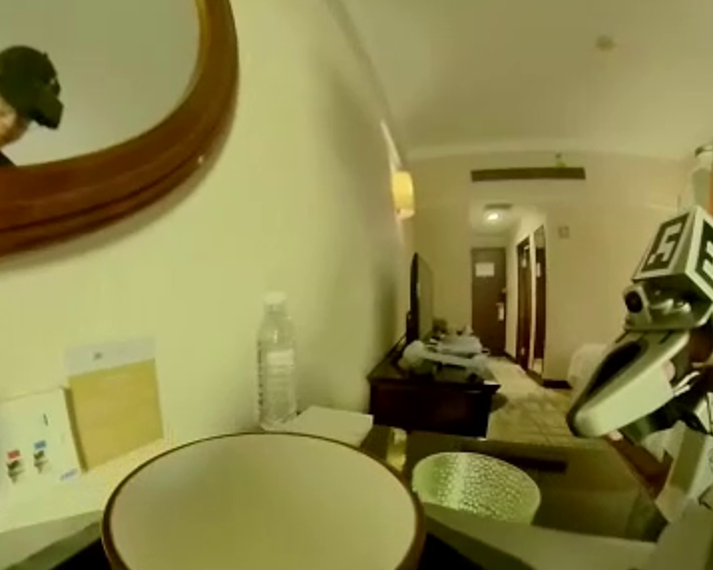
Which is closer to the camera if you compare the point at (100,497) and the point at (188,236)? point at (100,497)
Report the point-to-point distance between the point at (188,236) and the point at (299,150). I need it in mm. 447
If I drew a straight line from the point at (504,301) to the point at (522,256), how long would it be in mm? 689
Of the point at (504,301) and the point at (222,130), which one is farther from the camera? point at (504,301)
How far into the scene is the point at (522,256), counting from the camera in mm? 4431
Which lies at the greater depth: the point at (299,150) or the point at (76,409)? point at (299,150)
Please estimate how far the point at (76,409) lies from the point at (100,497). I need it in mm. 97
